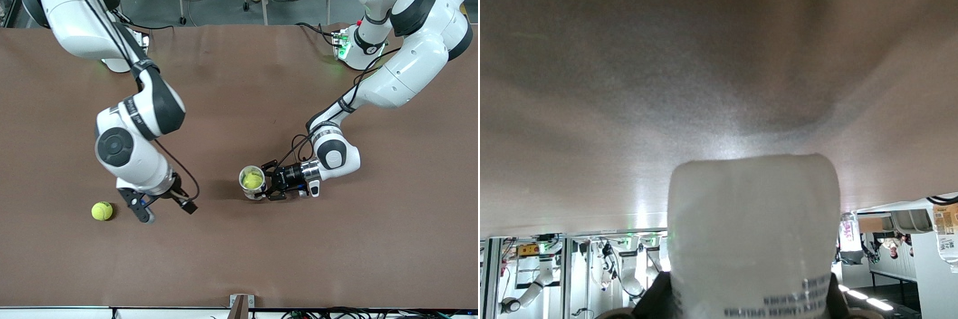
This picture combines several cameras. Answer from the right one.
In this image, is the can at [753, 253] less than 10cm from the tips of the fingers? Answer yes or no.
yes
